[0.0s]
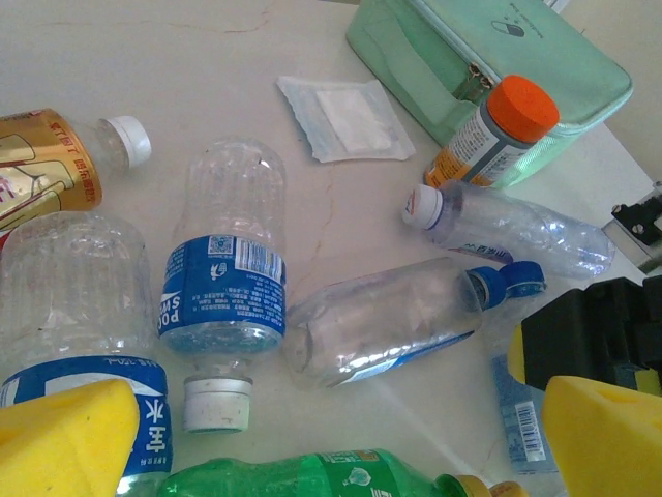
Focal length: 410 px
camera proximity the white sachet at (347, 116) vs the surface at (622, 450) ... The surface at (622, 450).
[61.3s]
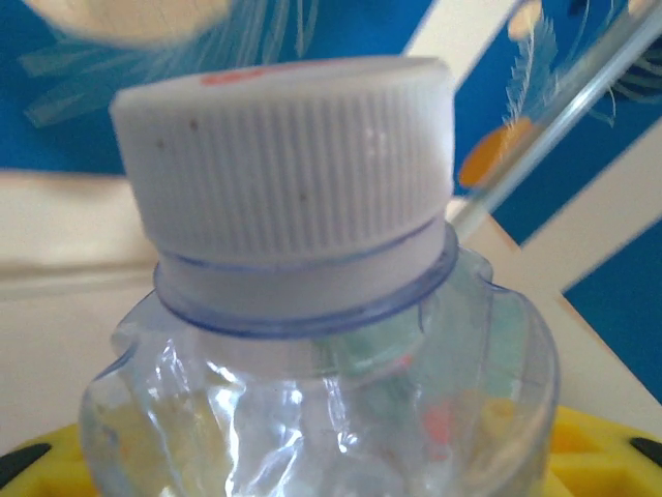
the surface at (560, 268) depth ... 74 centimeters.
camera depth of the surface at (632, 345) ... 66 centimeters.
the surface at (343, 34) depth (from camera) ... 42 centimeters.
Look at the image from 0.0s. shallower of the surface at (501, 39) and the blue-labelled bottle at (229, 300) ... The blue-labelled bottle at (229, 300).
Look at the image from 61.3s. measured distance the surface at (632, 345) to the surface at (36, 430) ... 82 centimeters.
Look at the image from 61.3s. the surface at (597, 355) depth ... 70 centimeters.
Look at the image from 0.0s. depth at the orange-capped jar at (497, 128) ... 30 centimeters.
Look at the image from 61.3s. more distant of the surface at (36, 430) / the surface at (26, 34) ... The surface at (36, 430).
